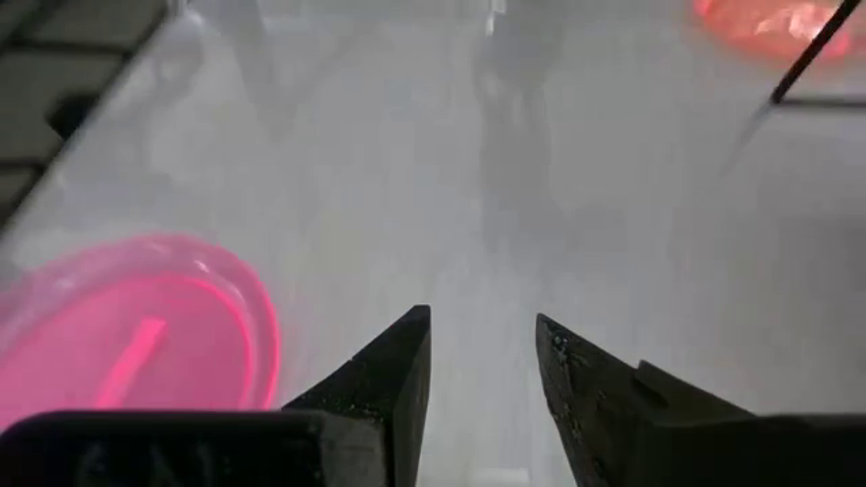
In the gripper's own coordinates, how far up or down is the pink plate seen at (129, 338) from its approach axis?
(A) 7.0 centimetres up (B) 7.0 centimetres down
(B)
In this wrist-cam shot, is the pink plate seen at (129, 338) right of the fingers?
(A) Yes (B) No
(B)
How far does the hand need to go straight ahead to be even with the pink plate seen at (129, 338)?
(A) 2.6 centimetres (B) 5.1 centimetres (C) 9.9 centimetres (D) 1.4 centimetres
(C)
